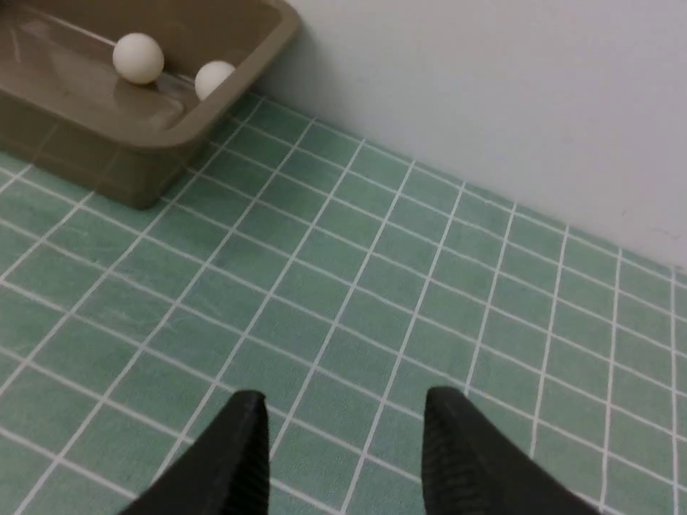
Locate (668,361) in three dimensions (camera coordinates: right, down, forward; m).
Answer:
(0.217, 0.070, 0.441)

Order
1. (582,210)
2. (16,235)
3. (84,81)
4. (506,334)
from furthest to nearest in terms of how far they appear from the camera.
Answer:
(582,210) > (84,81) > (506,334) > (16,235)

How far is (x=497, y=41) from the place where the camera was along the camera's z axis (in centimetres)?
46.6

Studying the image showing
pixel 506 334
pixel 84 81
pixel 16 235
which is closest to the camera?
pixel 16 235

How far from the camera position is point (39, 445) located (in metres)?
0.310

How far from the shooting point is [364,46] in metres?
0.497

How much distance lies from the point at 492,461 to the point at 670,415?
1.253 feet

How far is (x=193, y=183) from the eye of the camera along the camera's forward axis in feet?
1.423

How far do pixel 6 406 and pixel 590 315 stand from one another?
362mm

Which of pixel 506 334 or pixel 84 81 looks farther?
pixel 84 81

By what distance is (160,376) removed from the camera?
0.345 meters

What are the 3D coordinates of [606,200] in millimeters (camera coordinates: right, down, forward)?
(205, -44, 515)

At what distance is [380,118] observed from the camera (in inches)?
20.97

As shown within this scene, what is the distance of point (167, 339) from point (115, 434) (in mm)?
60

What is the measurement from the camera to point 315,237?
432 mm

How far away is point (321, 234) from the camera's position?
0.435 metres

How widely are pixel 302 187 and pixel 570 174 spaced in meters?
0.214

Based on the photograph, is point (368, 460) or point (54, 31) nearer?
point (368, 460)

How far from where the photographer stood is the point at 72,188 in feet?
1.336

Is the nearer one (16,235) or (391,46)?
(16,235)

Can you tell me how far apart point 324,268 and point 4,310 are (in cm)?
18.6

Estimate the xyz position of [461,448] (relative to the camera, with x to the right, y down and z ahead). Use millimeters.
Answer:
(17, 27, 93)

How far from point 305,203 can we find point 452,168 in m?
0.151
